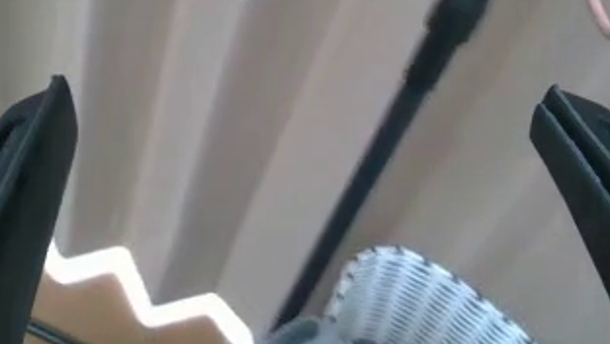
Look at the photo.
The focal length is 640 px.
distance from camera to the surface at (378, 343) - 828 mm
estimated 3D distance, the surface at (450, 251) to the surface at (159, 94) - 429 mm
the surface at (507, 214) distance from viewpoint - 784 mm
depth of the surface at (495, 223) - 798 mm
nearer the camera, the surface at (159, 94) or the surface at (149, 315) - the surface at (159, 94)
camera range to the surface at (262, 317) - 1058 mm
